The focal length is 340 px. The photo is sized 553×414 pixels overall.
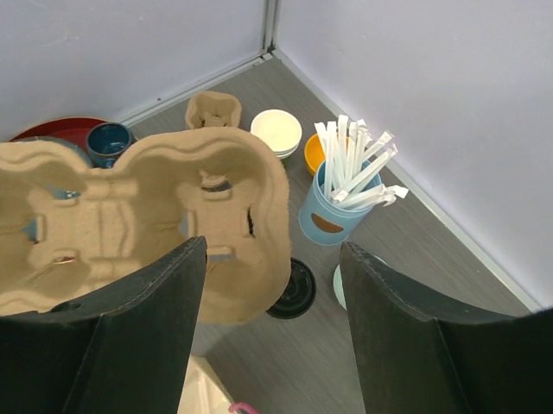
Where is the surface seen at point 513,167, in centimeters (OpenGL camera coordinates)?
(38.4, 6.3, -54.6)

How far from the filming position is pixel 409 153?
71.0cm

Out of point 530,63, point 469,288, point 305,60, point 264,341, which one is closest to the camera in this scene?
point 530,63

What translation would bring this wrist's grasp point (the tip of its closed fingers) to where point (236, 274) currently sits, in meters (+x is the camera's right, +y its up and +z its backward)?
(-0.021, -0.020, -0.041)

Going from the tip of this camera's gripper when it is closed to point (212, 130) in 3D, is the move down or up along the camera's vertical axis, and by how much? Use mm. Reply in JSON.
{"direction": "up", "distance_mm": 57}

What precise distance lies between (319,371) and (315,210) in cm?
26.0

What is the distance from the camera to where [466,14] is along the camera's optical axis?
1.574 feet

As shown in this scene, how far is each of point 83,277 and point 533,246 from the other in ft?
2.266

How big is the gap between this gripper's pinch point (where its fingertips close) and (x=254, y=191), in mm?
59

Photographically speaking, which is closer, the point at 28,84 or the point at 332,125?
the point at 332,125

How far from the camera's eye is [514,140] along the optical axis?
0.521m

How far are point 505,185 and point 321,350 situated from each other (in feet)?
1.376

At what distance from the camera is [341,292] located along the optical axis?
560 mm

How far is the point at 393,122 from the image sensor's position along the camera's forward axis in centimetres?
70.0

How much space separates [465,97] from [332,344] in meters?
0.464

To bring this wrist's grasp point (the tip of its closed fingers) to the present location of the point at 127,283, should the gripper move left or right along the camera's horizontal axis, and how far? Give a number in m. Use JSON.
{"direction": "left", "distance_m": 0.038}

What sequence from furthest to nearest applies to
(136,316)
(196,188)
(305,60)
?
(305,60), (196,188), (136,316)

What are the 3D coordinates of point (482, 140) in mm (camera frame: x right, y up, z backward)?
(343, 112, -562)

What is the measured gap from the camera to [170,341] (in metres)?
0.101

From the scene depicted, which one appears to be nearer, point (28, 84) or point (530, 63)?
point (530, 63)

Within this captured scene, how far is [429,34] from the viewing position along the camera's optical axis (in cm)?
53.7

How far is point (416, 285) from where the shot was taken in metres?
0.092

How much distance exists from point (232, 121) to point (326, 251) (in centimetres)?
31.1

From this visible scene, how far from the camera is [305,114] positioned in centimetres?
76.7

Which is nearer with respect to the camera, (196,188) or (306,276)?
(196,188)

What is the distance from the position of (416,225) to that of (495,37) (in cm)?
34.6

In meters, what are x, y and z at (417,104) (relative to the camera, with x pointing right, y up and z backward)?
(0.261, 0.190, -0.628)
